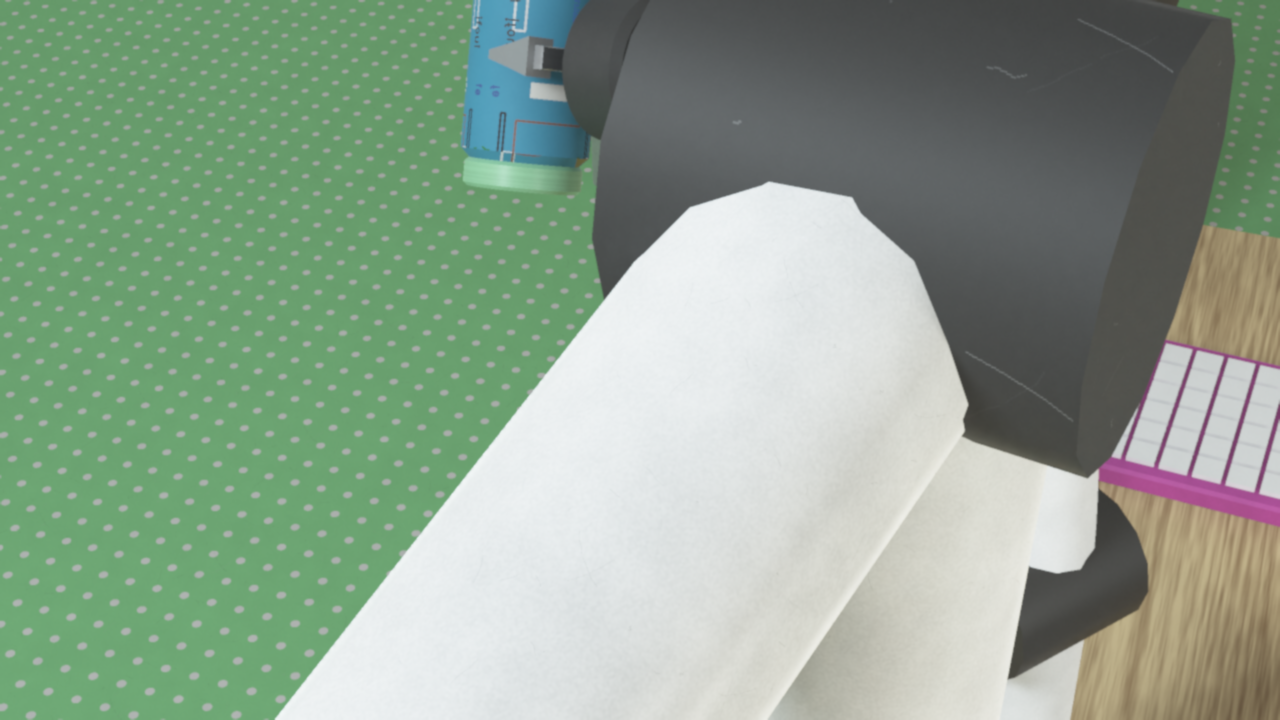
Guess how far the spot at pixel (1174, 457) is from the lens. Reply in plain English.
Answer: Somewhere near 1.19m.
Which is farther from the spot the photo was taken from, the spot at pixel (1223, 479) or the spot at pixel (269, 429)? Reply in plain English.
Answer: the spot at pixel (269, 429)
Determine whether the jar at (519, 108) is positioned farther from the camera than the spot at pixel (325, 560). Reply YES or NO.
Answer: NO
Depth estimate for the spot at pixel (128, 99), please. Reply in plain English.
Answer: It's 2.75m away.
